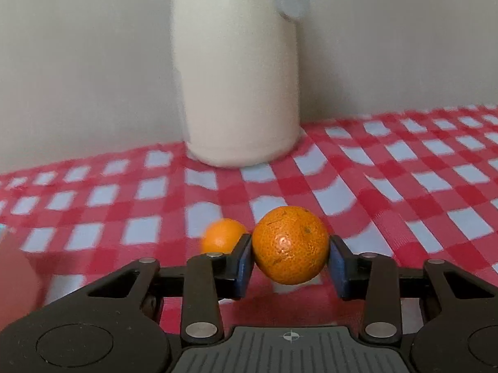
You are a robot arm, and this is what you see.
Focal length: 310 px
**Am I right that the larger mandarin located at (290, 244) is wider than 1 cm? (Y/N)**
Y.

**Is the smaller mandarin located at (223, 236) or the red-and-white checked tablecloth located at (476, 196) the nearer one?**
The smaller mandarin.

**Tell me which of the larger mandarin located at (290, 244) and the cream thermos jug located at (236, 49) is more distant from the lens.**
The cream thermos jug.

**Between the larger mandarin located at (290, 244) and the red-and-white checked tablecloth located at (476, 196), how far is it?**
21.1 cm.

